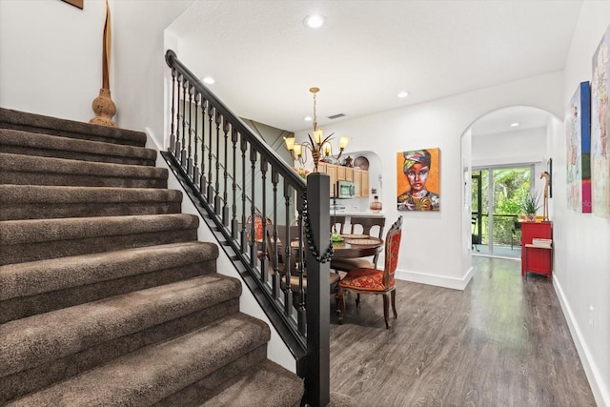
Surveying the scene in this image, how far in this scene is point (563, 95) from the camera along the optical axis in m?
3.37

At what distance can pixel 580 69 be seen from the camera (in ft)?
7.80

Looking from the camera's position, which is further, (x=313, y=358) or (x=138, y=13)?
(x=138, y=13)

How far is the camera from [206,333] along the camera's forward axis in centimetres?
147

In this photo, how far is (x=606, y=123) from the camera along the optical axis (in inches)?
60.2

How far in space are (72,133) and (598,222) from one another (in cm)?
392

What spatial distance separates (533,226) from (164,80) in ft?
19.5

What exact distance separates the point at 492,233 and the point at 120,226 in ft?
24.5

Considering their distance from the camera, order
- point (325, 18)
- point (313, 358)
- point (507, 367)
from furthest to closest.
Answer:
point (325, 18), point (507, 367), point (313, 358)

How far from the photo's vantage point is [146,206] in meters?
2.05

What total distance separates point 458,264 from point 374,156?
3320mm

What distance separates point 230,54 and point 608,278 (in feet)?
11.8

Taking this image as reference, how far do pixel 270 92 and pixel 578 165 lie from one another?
3.53m

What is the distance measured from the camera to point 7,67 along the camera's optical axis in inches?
109

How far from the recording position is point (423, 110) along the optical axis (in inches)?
177

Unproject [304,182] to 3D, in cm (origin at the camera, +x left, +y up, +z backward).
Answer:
(0, 11, -156)

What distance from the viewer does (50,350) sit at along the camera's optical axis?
3.37 feet

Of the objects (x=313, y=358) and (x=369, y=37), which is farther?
(x=369, y=37)

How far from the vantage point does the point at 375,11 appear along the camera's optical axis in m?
2.43

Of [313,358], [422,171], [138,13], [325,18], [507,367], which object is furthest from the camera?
[422,171]

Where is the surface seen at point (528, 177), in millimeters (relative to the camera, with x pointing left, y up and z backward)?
(-5073, 584, -6535)

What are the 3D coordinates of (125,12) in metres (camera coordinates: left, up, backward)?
(2.03, 2.15, -3.25)

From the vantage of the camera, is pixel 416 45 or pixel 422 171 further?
pixel 422 171
